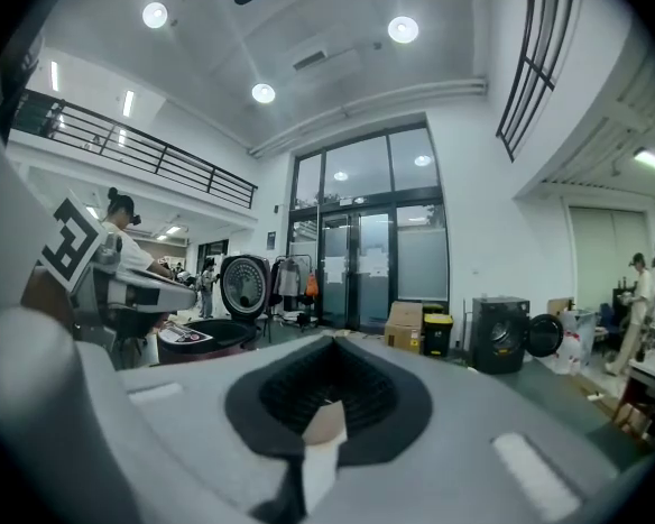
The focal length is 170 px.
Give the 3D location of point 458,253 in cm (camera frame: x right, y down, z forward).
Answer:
(201.0, -12.3, 220.4)

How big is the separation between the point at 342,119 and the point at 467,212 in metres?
3.358

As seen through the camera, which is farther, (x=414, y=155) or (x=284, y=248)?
(x=284, y=248)

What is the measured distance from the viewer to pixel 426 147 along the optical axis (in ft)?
8.946

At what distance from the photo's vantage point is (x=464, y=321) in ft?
5.554

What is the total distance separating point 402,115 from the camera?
2.679m

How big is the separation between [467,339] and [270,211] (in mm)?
4779

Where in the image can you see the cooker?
(215, 334)

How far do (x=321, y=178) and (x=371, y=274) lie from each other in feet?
8.462

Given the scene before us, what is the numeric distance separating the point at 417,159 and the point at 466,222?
5.355ft

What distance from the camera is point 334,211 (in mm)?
3594

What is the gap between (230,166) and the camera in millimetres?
3809

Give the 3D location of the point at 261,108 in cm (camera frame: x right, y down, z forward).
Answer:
(-160.4, -361.8, 302.2)

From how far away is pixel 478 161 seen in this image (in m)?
2.000

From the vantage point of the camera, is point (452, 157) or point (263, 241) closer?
point (452, 157)

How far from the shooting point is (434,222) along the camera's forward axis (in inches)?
104.37

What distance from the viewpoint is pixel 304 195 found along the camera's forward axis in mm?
4096

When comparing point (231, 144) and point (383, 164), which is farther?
point (231, 144)
